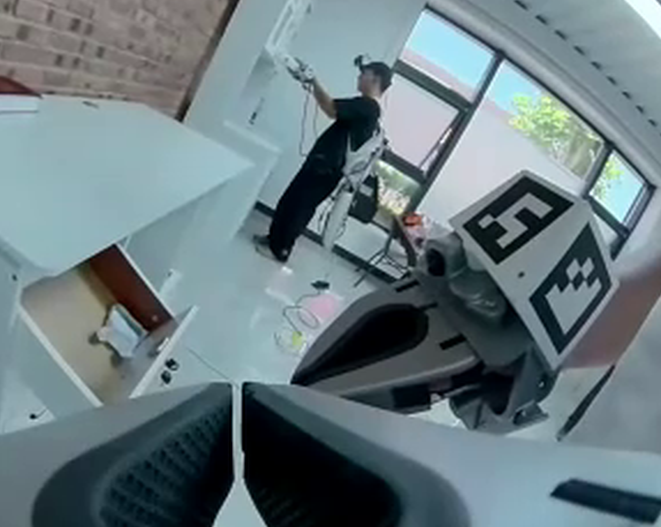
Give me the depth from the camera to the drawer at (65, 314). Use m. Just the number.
0.605
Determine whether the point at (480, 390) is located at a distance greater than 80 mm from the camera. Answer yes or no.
Yes
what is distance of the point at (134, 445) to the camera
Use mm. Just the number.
66
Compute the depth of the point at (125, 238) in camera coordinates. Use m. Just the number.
0.533
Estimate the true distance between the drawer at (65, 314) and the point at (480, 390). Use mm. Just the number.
761
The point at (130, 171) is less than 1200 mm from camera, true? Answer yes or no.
Yes
